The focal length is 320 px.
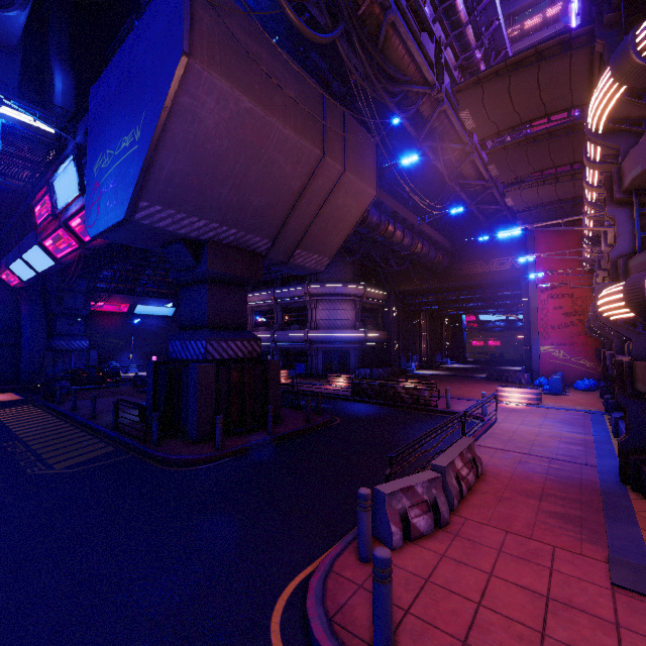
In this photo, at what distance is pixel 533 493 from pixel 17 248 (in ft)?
104

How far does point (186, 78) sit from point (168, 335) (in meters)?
36.9

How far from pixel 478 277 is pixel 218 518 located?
3009 cm

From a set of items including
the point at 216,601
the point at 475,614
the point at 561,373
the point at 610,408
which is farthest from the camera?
the point at 561,373

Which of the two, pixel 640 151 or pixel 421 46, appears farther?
pixel 421 46

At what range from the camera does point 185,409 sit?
39.3 feet

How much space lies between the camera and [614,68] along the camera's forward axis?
6.53 m

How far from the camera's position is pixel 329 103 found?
13234 mm

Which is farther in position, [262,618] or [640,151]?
[640,151]

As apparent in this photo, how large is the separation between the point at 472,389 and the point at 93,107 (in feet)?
86.4

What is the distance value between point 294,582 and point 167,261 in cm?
3434

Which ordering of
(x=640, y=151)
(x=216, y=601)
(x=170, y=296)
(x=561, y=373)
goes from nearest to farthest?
(x=216, y=601)
(x=640, y=151)
(x=561, y=373)
(x=170, y=296)

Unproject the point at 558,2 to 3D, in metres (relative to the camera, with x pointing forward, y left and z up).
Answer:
(32.06, -23.40, 31.81)

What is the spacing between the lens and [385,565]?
360 cm

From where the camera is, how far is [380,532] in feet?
18.4

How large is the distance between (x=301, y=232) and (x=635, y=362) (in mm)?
12273

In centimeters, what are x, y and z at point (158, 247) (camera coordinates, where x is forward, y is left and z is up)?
(1342, 682, 312)

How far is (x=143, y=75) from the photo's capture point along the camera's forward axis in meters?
9.63

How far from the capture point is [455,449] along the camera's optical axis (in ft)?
25.5

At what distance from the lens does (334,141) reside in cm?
1341

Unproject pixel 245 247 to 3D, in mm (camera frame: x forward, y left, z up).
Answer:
(13766, 3291, 3205)

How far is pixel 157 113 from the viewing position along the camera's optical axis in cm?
891
